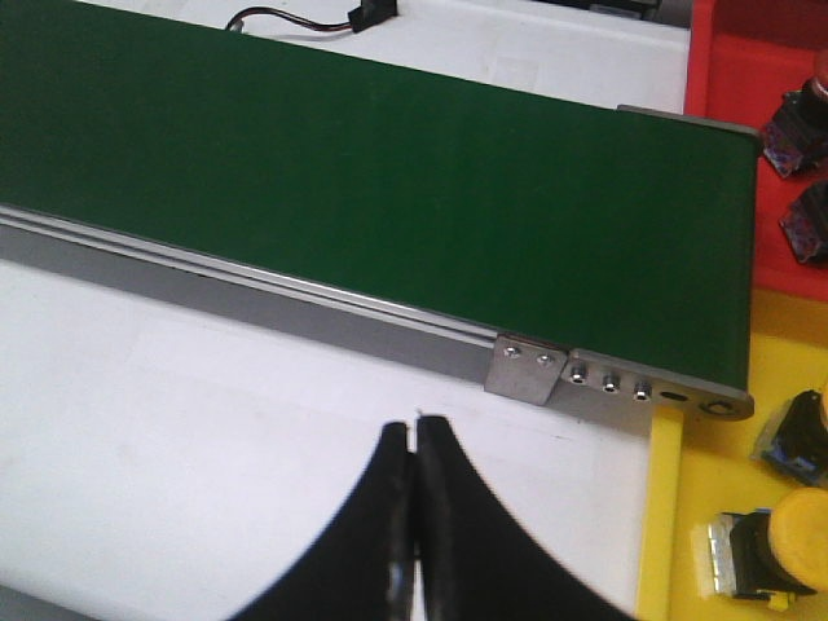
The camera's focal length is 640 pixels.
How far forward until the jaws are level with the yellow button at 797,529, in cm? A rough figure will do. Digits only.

10

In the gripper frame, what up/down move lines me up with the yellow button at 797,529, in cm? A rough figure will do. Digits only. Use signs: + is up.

-10

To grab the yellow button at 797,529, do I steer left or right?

right

